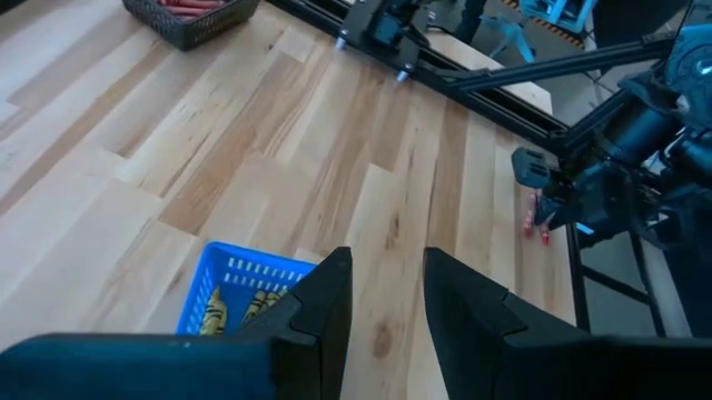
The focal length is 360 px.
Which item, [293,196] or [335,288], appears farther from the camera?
[293,196]

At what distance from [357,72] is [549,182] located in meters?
0.303

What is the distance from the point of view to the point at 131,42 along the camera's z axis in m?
0.405

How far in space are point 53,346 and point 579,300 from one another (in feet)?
1.827

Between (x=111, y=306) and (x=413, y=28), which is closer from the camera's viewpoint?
(x=111, y=306)

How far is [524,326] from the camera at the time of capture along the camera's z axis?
61mm

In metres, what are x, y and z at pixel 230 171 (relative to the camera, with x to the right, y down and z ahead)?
(-0.132, -0.033, 0.374)

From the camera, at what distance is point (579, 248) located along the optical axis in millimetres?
528

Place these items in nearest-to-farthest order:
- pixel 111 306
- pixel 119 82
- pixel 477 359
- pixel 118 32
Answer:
1. pixel 477 359
2. pixel 111 306
3. pixel 119 82
4. pixel 118 32

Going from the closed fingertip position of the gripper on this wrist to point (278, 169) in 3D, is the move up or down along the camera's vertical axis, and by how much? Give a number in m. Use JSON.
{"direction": "up", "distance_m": 0.056}

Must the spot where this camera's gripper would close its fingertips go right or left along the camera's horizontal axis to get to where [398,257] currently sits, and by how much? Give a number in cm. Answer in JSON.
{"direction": "right", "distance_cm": 3.5}

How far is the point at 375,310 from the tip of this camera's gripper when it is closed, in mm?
265

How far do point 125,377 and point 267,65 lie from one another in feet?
1.598

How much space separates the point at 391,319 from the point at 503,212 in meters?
0.245

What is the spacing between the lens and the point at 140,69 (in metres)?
0.392

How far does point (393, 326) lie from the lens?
1.175 feet

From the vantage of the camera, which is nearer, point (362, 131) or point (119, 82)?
point (119, 82)

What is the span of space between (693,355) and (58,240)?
1.214 feet

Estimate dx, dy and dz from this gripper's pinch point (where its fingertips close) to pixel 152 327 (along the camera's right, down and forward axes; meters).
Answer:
(-0.172, 0.079, 0.172)

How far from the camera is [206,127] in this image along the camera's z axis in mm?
388

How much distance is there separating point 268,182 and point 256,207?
0.108 ft

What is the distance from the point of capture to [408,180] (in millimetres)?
464

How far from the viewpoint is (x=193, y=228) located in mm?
330

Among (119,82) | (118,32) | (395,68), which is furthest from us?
(395,68)

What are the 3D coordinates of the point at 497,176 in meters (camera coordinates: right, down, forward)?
(0.209, -0.040, 0.538)

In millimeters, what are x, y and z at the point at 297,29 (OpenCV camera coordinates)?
(-89, -256, 529)

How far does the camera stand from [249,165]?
1.267 ft
